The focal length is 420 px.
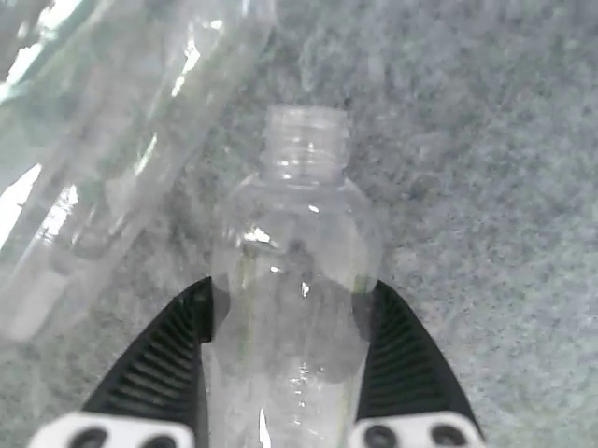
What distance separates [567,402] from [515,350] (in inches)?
1.28

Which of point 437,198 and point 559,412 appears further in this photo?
point 559,412

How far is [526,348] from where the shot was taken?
13.6 centimetres

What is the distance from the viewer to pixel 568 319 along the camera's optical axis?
13.3 centimetres

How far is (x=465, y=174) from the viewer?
0.375 feet

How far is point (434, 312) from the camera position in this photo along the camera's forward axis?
13.0cm

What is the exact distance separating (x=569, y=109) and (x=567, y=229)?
0.034m

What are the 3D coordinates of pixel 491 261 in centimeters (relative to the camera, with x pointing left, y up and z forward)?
(-5.4, -1.1, 12.4)

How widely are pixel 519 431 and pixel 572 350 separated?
37 mm

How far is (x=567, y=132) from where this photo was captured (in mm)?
112

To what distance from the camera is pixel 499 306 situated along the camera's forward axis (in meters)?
0.130

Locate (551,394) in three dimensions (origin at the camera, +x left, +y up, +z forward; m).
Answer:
(-0.083, -0.058, 0.144)

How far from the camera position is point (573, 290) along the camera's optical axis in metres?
0.129

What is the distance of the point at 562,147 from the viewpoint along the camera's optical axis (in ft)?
0.372

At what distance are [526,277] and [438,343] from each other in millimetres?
33

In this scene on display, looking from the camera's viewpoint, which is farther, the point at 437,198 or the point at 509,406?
the point at 509,406

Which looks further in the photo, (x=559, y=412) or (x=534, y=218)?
(x=559, y=412)

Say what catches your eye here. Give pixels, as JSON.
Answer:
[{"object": "bottle", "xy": [294, 243]}]
